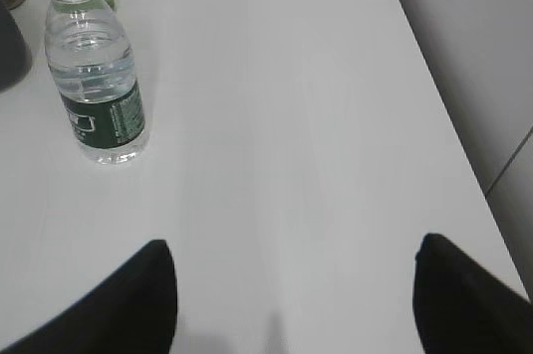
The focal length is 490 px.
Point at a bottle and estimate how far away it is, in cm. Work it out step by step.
Position in the image: (88, 49)
Edges: (52, 72), (128, 43)
Apparent size = sqrt((128 - 52)^2 + (72 - 43)^2) = 81 px
Actual size: about 5.5 cm
Depth = focal length * actual size / apparent size = 490 * 5.5 / 81 = 33.3 cm
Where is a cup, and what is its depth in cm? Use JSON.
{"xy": [6, 53], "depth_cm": 43.6}
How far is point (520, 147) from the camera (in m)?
0.474
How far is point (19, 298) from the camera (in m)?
0.340
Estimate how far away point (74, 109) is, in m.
0.363
